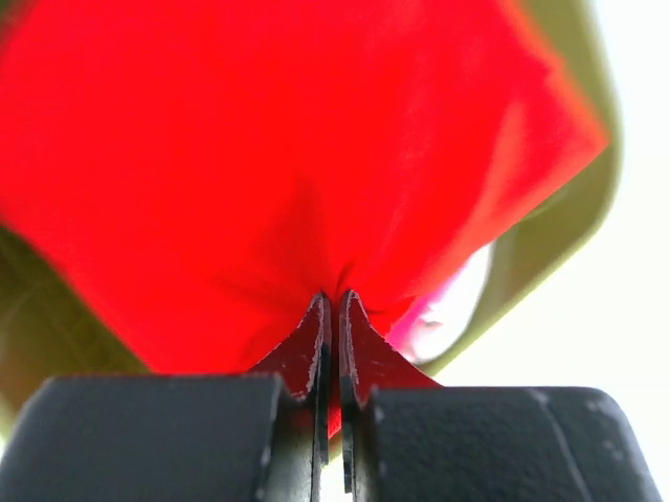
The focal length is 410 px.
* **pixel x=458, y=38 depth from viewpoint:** 178 mm
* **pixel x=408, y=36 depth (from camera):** 174 mm
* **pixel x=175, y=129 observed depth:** 177 mm
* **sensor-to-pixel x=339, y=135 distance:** 172 mm
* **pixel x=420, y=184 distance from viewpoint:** 170 mm
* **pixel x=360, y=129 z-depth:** 172 mm
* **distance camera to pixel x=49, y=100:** 169 mm
